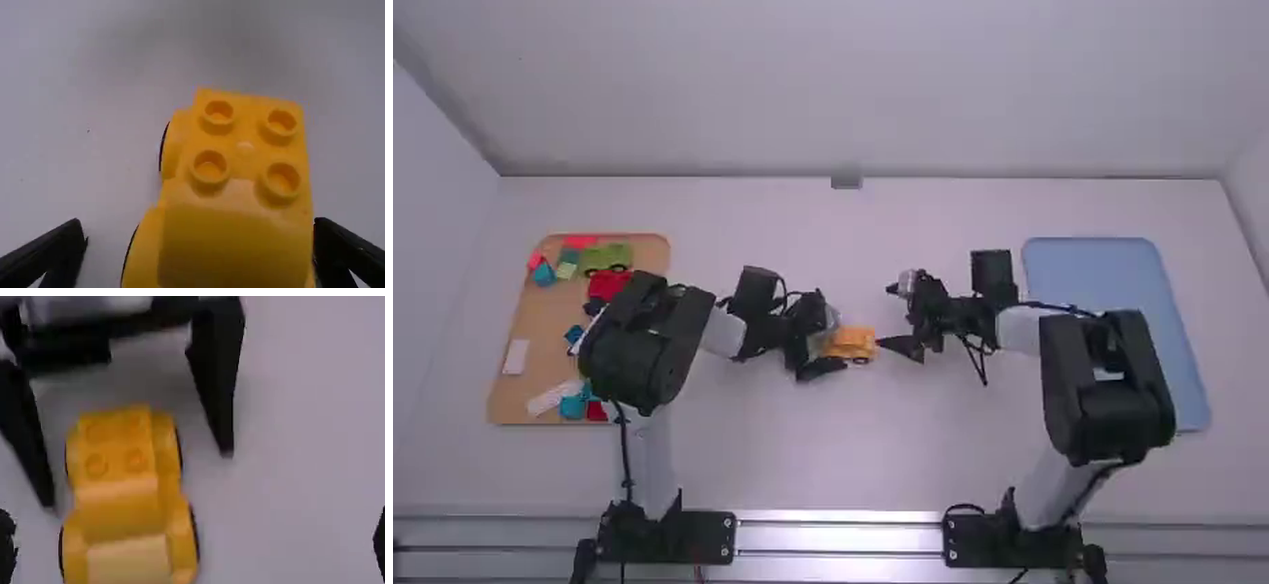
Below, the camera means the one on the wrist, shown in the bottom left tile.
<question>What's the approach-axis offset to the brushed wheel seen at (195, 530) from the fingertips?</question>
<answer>6.5 cm.</answer>
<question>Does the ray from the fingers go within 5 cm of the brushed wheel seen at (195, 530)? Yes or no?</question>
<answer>No.</answer>
